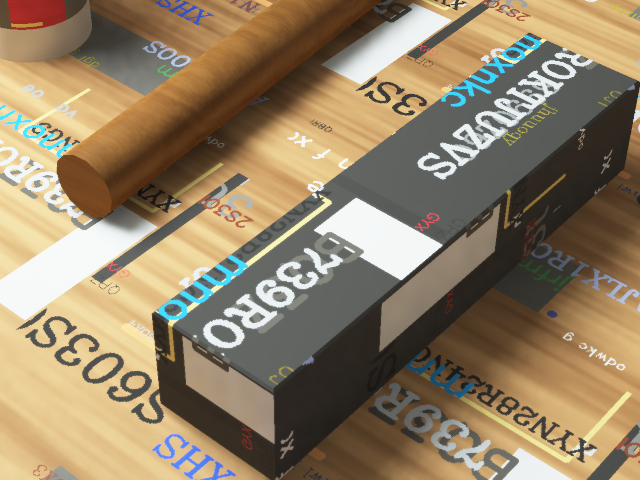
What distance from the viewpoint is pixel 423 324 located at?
1.415 feet

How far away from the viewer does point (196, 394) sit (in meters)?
0.41

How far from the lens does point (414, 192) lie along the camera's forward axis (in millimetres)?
436

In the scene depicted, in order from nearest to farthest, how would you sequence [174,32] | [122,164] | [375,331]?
[375,331]
[122,164]
[174,32]

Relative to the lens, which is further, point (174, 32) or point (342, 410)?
point (174, 32)

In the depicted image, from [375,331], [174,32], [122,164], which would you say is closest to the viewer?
[375,331]

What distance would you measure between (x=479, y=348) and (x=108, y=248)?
12.7cm

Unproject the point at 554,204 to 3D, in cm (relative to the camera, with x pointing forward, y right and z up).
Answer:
(47.0, 7.7, 1.2)

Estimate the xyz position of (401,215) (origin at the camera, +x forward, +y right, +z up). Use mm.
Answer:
(428, 24, 7)

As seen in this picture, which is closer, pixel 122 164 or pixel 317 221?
pixel 317 221

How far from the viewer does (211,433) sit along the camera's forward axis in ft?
1.35

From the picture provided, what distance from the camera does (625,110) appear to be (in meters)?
0.48

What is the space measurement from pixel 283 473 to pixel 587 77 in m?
0.18

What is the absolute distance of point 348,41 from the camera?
1.857 feet

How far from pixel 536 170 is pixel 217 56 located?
13.2 centimetres

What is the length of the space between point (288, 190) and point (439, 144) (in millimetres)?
66

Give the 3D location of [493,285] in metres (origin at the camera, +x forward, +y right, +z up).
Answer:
(0.460, 0.056, -0.015)

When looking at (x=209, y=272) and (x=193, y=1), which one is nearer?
(x=209, y=272)

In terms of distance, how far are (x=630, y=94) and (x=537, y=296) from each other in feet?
0.26

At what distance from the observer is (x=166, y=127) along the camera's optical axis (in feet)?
1.60

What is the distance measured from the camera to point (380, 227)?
424 mm

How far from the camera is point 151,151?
1.582 feet

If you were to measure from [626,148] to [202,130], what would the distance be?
148 mm
